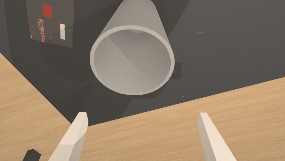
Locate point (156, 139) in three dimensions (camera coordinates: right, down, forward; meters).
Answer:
(0.107, 0.443, 1.485)

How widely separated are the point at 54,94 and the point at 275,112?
4.508ft

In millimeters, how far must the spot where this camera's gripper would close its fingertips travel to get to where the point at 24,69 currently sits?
237

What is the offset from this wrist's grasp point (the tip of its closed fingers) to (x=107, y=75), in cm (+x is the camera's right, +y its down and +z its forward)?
(-3.2, -3.0, 4.1)

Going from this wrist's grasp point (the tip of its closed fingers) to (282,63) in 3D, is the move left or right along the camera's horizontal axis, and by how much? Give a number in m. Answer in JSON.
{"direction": "right", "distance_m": 0.193}

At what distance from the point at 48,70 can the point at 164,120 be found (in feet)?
3.694

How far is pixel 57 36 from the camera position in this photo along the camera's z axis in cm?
25.6

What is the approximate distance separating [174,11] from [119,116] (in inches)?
8.17

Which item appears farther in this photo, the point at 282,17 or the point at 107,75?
the point at 282,17

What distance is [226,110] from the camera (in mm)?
1259

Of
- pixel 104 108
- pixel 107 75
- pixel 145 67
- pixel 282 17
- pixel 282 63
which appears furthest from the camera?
pixel 104 108

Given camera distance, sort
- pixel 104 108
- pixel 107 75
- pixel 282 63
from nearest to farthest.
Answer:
pixel 107 75
pixel 282 63
pixel 104 108

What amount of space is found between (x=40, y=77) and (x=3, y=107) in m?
1.257

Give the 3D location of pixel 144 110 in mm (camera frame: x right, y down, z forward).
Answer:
(4, 53, 345)

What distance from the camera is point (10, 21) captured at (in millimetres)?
245

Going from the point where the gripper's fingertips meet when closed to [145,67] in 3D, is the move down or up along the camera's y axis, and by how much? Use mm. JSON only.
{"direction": "up", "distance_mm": 39}

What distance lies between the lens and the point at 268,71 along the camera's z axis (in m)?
0.285

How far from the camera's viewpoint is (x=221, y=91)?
312mm

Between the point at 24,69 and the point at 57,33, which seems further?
the point at 24,69

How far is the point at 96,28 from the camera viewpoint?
0.249 meters

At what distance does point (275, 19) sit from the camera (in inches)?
9.29

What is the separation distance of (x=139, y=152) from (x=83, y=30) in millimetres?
1494

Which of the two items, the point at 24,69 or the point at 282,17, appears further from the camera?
the point at 24,69

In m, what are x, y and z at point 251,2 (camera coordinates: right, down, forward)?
(0.122, -0.088, 0.224)

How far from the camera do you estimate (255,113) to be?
1273 millimetres

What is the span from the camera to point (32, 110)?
1305 mm

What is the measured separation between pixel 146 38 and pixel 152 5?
3.9cm
